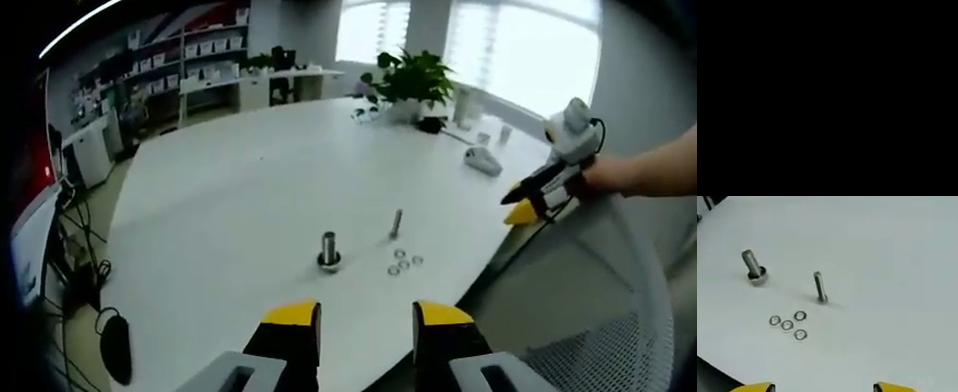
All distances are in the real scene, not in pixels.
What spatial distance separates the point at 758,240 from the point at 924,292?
14.37 inches

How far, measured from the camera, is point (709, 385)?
0.237m

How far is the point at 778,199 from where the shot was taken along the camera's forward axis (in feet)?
1.882

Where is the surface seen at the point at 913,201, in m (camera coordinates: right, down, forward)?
(0.244, -0.261, 0.485)

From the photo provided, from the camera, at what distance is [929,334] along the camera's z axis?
0.252 meters

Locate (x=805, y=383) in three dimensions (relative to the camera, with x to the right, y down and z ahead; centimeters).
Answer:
(-2.7, 11.2, 23.3)

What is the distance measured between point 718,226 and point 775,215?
0.647 ft

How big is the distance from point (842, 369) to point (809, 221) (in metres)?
0.351

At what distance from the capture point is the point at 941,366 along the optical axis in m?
0.221

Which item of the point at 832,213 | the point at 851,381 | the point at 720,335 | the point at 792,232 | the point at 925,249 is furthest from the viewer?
the point at 832,213

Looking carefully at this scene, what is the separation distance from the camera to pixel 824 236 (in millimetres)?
412

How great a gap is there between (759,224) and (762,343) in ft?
1.122

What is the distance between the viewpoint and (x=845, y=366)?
24.1 cm

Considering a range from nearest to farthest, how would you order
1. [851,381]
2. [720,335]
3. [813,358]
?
[851,381] → [813,358] → [720,335]

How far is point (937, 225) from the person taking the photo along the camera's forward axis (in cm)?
40.6

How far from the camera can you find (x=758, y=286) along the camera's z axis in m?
0.344

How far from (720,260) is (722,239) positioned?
0.324 ft

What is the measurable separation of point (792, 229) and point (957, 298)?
0.371 m

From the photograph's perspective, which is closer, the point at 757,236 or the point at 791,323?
the point at 791,323

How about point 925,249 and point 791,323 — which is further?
point 925,249

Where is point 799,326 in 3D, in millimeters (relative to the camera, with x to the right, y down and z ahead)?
(-40, 47, 286)

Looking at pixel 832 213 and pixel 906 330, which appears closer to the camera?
pixel 906 330

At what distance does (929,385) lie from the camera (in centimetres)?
20.9
